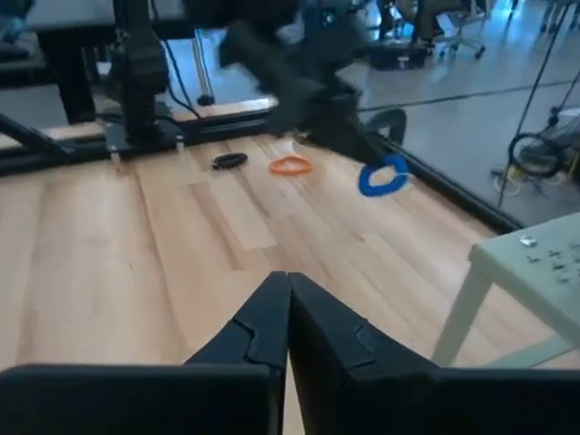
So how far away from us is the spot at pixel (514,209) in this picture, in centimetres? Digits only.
209.4
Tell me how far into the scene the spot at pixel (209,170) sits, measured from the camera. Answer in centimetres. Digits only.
60.4
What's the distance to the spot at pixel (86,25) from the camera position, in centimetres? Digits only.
90.6
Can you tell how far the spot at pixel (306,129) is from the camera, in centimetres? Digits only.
39.2
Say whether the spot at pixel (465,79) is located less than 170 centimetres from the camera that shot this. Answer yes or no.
No
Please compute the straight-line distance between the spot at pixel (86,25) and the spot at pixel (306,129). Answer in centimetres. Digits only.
81.9
